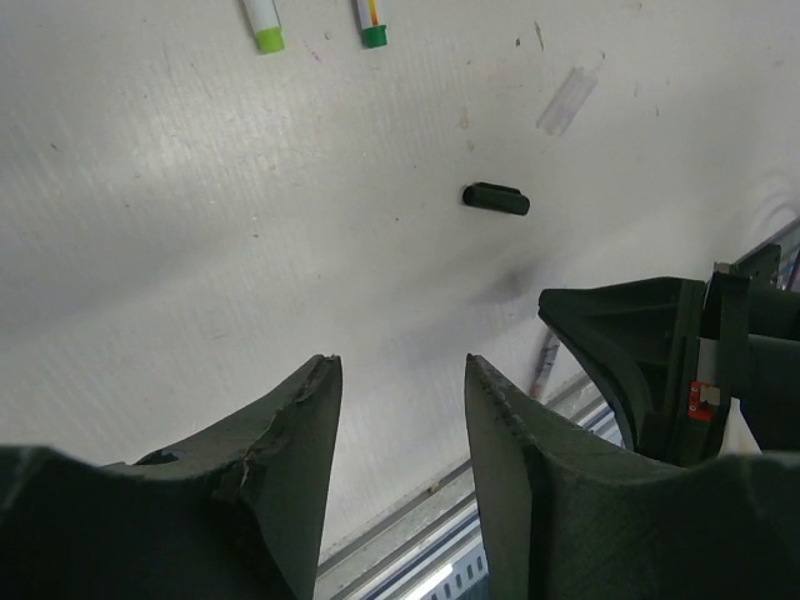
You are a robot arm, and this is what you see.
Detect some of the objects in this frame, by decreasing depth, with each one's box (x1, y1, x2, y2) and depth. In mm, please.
black marker cap: [462, 182, 530, 216], 261 mm
white marker with green cap: [356, 0, 388, 49], 207 mm
white marker with green cap: [245, 0, 285, 54], 180 mm

